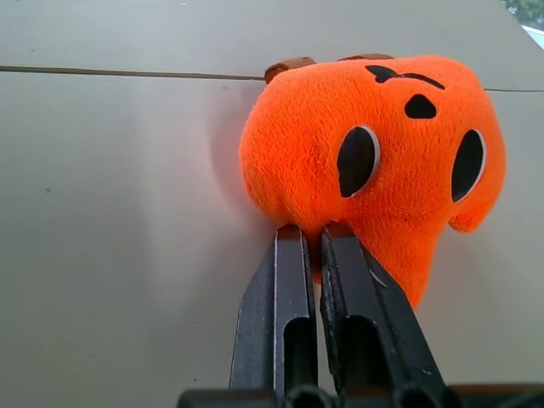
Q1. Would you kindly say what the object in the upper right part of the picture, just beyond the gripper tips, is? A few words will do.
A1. An orange plush toy

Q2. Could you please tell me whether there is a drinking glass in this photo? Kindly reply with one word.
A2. No

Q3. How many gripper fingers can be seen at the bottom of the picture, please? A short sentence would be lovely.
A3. There are two gripper fingers.

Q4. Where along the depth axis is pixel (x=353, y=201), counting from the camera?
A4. around 9.8 cm

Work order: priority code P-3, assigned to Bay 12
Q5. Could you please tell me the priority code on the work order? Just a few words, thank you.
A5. P-3

